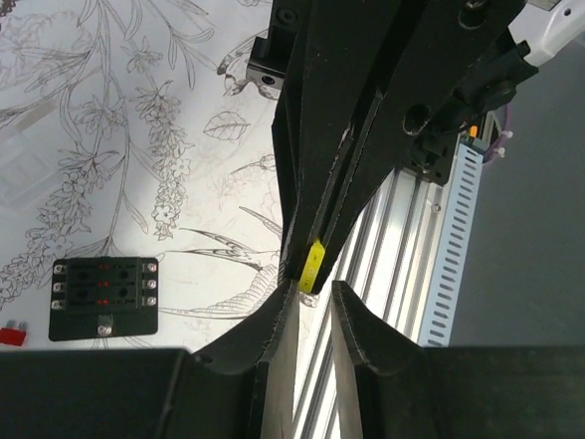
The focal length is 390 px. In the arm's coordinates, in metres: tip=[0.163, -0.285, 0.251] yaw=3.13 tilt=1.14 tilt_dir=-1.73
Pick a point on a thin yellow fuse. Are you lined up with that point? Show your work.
Thin yellow fuse: pixel (316, 253)
Spot straight below the gripper: (302, 287)
Error right in the picture ≈ 0.002 m
Error up in the picture ≈ 0.011 m
Picture right, in the arm's axes = (cos(yaw), sin(yaw)) = (cos(3.13), sin(3.13)) = (-1.000, 0.012)
Picture up, in the arm's axes = (-sin(yaw), cos(yaw)) = (-0.012, -1.000)
Move = error right × picture right + error up × picture up = 0.002 × (-1.000, 0.012) + 0.011 × (-0.012, -1.000) = (-0.002, -0.011) m
Goal = tip + move = (0.163, -0.285) + (-0.002, -0.011) = (0.161, -0.296) m
Distance to move = √((-0.002)² + (-0.011)²) = 0.011 m
Lined up (within 0.02 m)? 0.011 < 0.02, so yes
